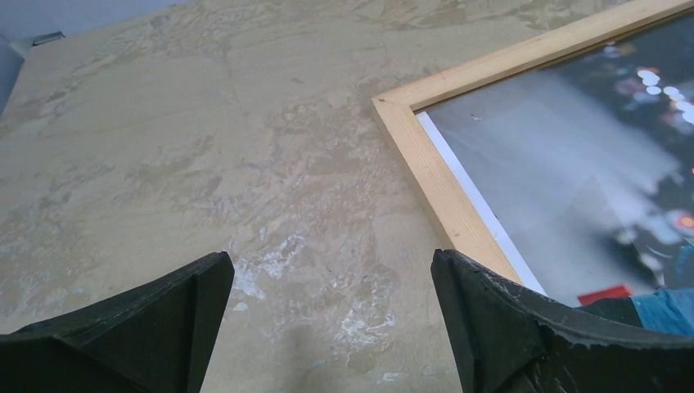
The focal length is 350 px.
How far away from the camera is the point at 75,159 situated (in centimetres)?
28.5

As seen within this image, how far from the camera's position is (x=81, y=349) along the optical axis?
0.067 meters

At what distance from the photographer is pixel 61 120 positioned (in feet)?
1.032

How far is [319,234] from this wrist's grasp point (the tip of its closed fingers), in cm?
6.8

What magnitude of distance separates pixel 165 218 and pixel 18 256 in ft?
0.354

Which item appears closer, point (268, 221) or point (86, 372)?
point (86, 372)

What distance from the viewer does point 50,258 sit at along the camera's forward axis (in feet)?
0.779

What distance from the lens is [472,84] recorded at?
0.240m

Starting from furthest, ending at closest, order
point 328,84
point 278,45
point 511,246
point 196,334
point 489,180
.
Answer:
point 278,45
point 328,84
point 489,180
point 511,246
point 196,334

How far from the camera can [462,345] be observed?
124 millimetres

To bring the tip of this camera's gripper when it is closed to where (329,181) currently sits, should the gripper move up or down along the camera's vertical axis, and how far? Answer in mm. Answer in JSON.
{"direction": "up", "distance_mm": 37}

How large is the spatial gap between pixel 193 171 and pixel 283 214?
8.5cm

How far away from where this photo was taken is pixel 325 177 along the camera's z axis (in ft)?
0.776

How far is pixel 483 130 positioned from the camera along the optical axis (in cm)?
22.3

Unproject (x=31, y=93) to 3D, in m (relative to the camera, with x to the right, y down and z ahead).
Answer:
(-0.317, -0.105, 0.344)

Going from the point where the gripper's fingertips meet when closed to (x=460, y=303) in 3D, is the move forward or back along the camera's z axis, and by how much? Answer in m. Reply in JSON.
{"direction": "back", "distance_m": 0.022}

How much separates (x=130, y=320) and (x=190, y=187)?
18.5 cm

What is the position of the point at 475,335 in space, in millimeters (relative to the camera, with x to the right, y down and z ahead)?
(39, 43, 110)

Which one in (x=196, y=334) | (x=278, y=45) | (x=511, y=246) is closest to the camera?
(x=196, y=334)

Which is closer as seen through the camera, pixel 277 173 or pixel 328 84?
pixel 277 173

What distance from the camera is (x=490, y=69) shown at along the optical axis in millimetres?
243

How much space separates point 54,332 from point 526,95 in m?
0.258

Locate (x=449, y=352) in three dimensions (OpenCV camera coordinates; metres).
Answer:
(0.048, 0.074, 0.171)

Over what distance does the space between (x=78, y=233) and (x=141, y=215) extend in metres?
0.047

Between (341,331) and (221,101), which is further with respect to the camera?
(221,101)

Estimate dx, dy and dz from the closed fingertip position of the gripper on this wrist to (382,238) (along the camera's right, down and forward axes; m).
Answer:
(0.026, -0.002, 0.059)

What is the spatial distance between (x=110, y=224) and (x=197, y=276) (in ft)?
0.573
